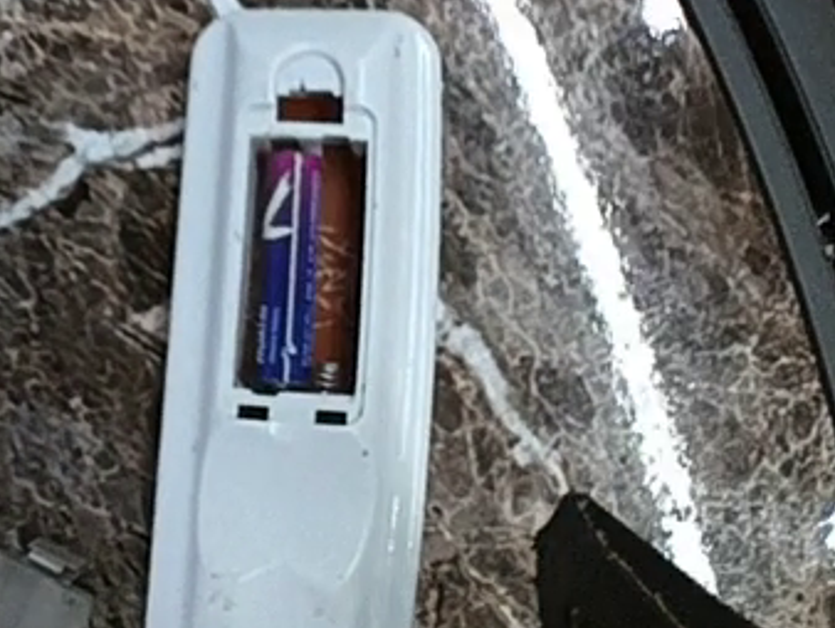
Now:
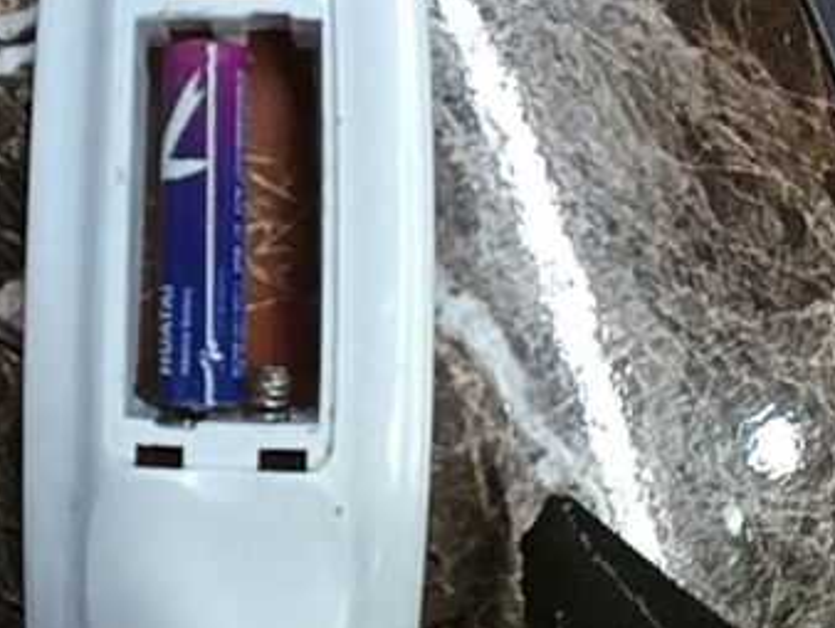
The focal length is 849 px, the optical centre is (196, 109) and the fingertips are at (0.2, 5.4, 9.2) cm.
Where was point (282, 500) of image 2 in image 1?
[329, 443]
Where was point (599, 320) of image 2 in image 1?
[561, 348]
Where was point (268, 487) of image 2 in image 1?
[320, 434]
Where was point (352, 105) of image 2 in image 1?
[384, 196]
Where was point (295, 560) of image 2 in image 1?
[336, 484]
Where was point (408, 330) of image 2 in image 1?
[417, 339]
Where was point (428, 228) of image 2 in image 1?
[434, 277]
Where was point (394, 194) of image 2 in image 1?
[410, 254]
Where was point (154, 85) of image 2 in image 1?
[260, 178]
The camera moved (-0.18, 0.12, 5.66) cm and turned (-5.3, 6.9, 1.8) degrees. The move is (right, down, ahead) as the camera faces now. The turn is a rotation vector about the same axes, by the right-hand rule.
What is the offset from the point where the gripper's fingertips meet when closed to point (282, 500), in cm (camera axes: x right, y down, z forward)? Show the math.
In image 1: (329, 443)
Lens distortion: large, but it has little effect on this depth
With the camera's turn undone = (329, 443) rotated by (5.3, -6.9, -1.8) degrees = (232, 349)
Shift in y = 349 - 500 = -151 px
Pixels from centre = 349 - 109 = 240 px
Depth = (focal length * move down - pixels from centre * move ahead) / shift = (849 * 0.12 - 240 * 5.66) / (-151) = (101.88 - 1358.4) / (-151) = -1256.52 / (-151) = 8.3 cm
Right of the camera ≈ 0.9 cm
Down from the camera ≈ 4.1 cm
Offset = (right, down, depth) - fingertips = (0.9, 4.1, 8.3) - (0.2, 5.4, 9.2) = (0.7, -1.3, -0.9) cm
If I closed now, would that point be between the fingertips? maybe
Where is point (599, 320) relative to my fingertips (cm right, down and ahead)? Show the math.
In image 1: (561, 348)
Lens distortion: large, but it has little effect on this depth
With the camera's turn undone = (561, 348) rotated by (5.3, -6.9, -1.8) degrees = (445, 248)
Shift in x = 445 - 599 = -154 px
Pixels from centre = 445 - 196 = 249 px
Depth = (focal length * move right - pixels from centre * move ahead) / shift = (849 * (-0.18) - 249 * 5.66) / (-154) = (-152.82 - 1409.34) / (-154) = -1562.16 / (-154) = 10.1 cm
Right of the camera ≈ 5.3 cm
Down from the camera ≈ 2.8 cm
Offset = (right, down, depth) - fingertips = (5.3, 2.8, 10.1) - (0.2, 5.4, 9.2) = (5.1, -2.6, 0.9) cm
If I closed now, would that point be between the fingertips? no
